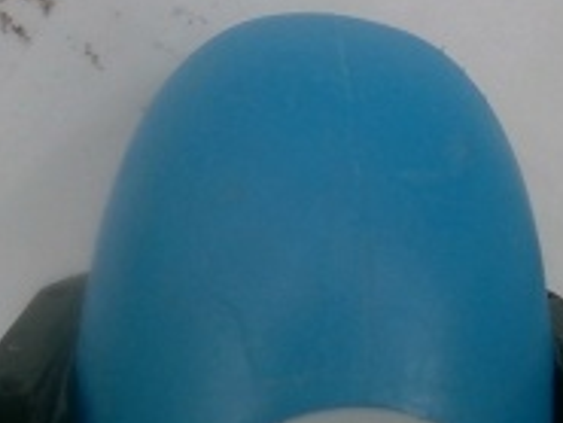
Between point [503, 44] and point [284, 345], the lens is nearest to point [284, 345].
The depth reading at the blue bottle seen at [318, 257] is 7.7 cm.
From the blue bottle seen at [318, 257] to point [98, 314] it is 2.9 cm.
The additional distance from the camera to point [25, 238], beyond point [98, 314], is 13.5 cm.
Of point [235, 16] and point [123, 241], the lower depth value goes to point [123, 241].
